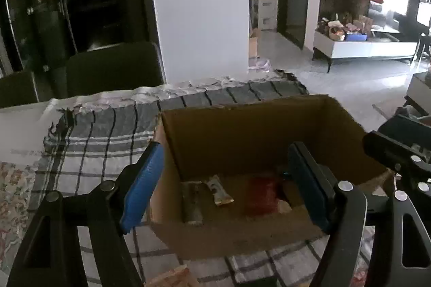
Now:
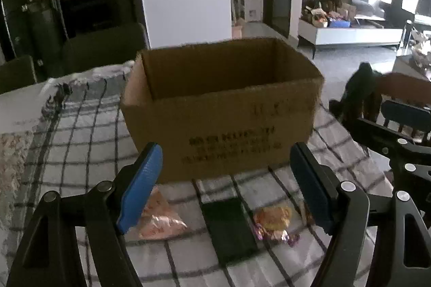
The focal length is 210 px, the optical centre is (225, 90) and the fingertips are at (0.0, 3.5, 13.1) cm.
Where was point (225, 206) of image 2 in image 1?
[261, 285]
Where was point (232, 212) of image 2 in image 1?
out of view
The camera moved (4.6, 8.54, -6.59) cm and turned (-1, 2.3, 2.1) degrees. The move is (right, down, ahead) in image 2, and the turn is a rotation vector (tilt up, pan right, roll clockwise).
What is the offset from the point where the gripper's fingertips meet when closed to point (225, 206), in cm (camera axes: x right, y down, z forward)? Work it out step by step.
Same point in image 1: (261, 285)
Lens distortion: too large to triangulate
Depth by eye: about 24.0 cm
Right of the camera: about -0.1 cm
Down from the camera: about 15.0 cm
From the fingertips = (right, down, depth) - fingertips = (-0.1, 15.0, 24.0) - (0.0, 3.5, 13.1) = (-0.1, 11.5, 10.9) cm
Would the fingertips close on that exact spot? no
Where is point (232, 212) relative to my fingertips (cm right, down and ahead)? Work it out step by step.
Same point in image 1: out of view, so can't triangulate
Depth by eye: about 23.4 cm
Right of the camera: about 0.9 cm
Down from the camera: about 15.5 cm
From the fingertips = (right, down, depth) - fingertips = (0.9, 15.5, 23.4) - (0.0, 3.5, 13.1) = (0.9, 12.0, 10.3) cm
Would the fingertips close on that exact spot? no
